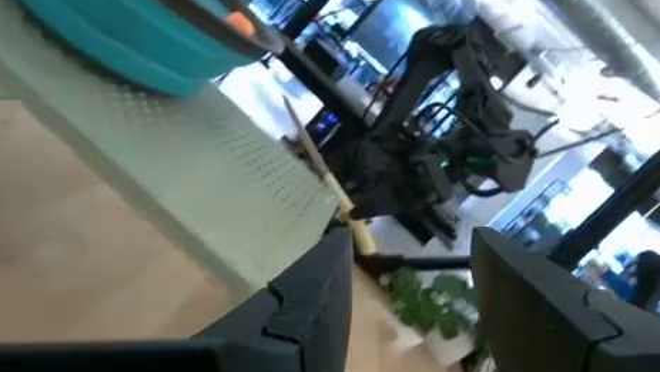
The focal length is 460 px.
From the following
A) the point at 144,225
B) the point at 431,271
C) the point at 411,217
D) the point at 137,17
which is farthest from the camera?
the point at 411,217

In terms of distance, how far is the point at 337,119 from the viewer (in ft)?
4.150

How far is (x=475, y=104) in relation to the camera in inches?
23.13

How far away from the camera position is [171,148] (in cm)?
28.7

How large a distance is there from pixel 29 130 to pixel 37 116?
0.262 m

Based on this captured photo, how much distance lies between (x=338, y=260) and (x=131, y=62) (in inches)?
9.88

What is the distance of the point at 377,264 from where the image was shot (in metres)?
0.792

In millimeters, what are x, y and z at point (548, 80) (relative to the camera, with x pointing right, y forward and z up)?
(2337, 4703, 1128)

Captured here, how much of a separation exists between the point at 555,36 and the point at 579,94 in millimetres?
671

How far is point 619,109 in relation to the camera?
14.729ft

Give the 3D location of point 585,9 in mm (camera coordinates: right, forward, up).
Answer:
(2429, 4105, 1682)

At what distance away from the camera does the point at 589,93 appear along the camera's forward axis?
4.587 metres

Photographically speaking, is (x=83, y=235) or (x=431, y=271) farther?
(x=431, y=271)

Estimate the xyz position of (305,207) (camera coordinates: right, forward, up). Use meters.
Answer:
(-0.018, 0.367, -0.016)

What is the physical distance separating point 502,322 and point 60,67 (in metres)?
0.275

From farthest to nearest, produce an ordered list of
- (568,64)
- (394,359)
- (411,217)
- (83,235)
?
(568,64) → (411,217) → (394,359) → (83,235)

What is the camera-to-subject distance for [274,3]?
15.660 feet

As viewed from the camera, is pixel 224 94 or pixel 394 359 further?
pixel 394 359

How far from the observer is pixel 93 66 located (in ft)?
0.965

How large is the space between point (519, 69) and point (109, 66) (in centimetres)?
527.5

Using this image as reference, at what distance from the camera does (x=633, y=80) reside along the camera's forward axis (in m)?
4.143

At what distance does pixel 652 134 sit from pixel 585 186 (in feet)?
2.651

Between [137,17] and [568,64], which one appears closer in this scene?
[137,17]
